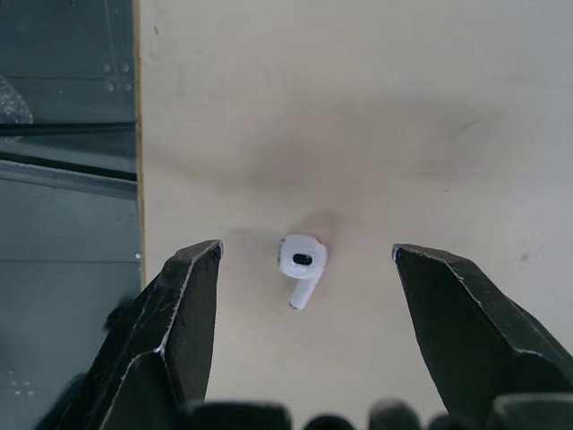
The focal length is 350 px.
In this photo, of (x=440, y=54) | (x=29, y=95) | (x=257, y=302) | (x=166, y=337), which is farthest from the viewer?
(x=29, y=95)

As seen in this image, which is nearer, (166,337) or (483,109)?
(166,337)

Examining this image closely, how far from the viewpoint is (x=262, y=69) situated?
10.2 cm

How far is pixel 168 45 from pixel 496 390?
114 mm

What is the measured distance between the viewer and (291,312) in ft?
0.42

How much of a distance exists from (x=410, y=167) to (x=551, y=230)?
5.4cm

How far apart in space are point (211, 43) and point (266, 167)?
0.129ft

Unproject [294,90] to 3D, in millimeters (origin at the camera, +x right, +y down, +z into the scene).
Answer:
(1, -38, 104)

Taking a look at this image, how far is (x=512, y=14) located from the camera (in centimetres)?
9.4

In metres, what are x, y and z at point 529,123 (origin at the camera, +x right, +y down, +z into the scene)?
(0.073, -0.029, 0.105)

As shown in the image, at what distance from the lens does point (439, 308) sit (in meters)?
0.08

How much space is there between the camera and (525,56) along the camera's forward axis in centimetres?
9.8

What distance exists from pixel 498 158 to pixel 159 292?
0.10 m

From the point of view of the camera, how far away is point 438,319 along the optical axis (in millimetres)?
81

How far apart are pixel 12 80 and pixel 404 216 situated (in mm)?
984

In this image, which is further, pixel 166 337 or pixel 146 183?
pixel 146 183

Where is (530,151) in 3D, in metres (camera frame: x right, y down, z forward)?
(0.075, -0.020, 0.108)

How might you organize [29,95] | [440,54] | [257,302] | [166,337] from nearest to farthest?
[166,337]
[440,54]
[257,302]
[29,95]

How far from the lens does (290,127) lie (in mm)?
109

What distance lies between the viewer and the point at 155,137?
4.31 inches

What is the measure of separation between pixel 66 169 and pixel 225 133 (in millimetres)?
860

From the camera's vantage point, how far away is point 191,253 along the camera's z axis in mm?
92
